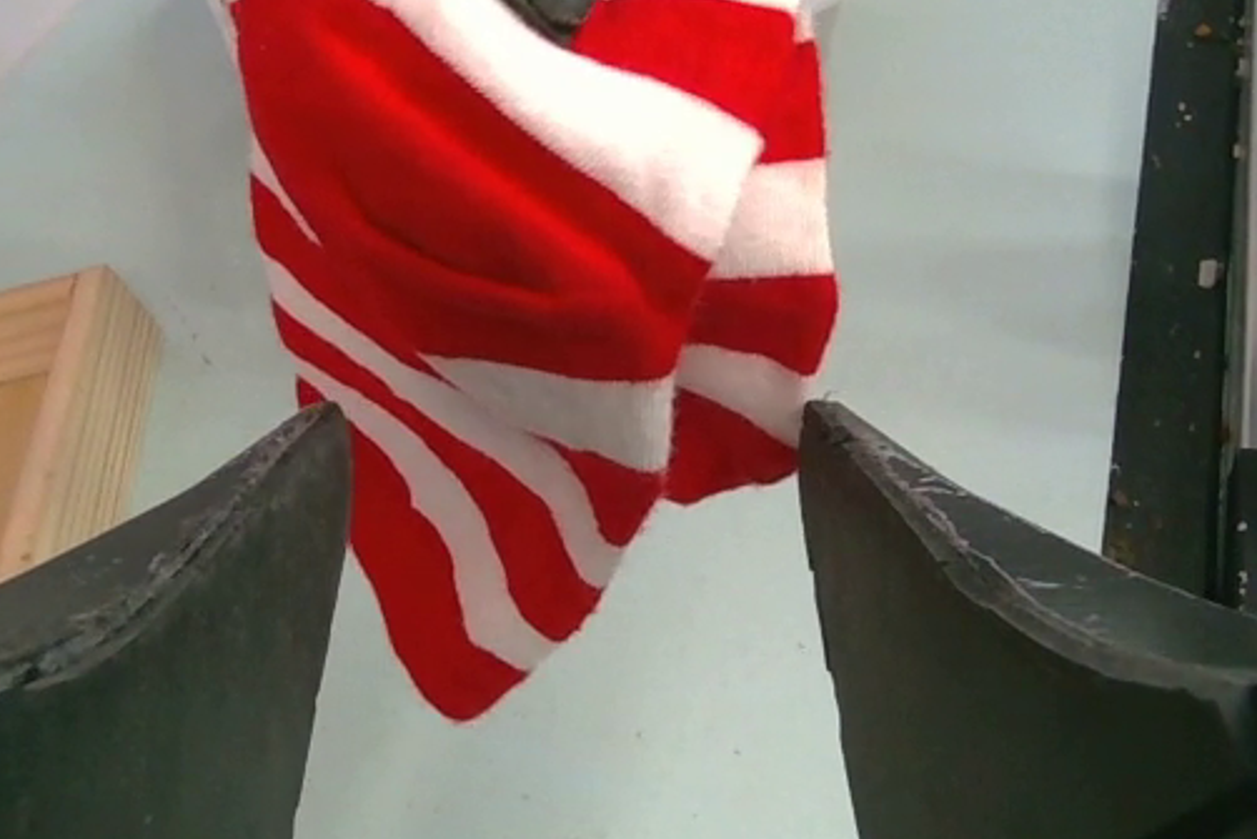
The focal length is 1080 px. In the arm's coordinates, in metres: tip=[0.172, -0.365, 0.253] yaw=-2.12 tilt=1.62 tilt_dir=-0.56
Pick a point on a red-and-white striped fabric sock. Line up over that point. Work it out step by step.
Red-and-white striped fabric sock: pixel (547, 244)
Spot straight below the gripper: (575, 425)
Gap right in the image ≈ 0.005 m, ignoring height (the point only appears left of the landing spot because of the viewpoint)
Gap up in the image ≈ -0.003 m
Image right, in the arm's axes = (cos(yaw), sin(yaw)) = (cos(-2.12), sin(-2.12)) = (-0.522, -0.853)
Image up, in the arm's axes = (-sin(yaw), cos(yaw)) = (0.853, -0.522)
Move = gap right * image right + gap up * image up = 0.005 * (-0.522, -0.853) + (-0.003) * (0.853, -0.522) = (-0.005, -0.003) m
New position = tip + move = (0.172, -0.365) + (-0.005, -0.003) = (0.167, -0.368) m
Length of the move = sqrt((-0.005)^2 + (-0.003)^2) = 0.006 m
Already lined up (within 0.02 m)? 0.006 < 0.02, so yes
